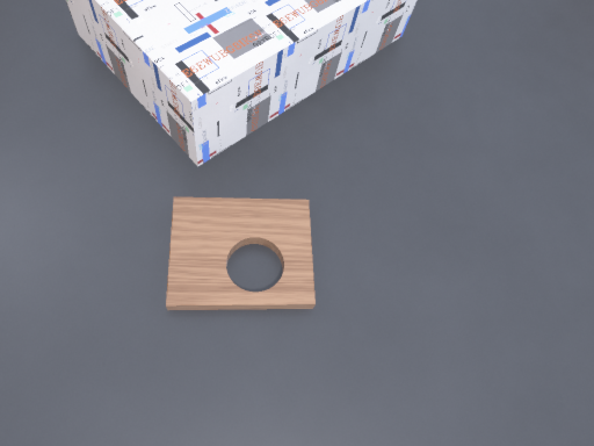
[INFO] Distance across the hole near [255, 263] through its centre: 0.034 m
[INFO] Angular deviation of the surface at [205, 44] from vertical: 90°
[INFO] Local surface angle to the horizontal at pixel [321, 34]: 89°
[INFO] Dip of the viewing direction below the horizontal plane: 64°
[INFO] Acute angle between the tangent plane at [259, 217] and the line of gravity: 90°
